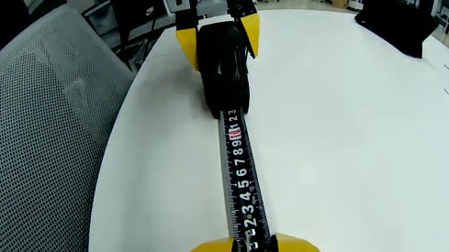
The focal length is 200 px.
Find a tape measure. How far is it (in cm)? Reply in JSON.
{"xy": [248, 223], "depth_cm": 12.4}
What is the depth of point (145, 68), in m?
0.302
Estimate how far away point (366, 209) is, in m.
0.129
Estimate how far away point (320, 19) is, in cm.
41.4
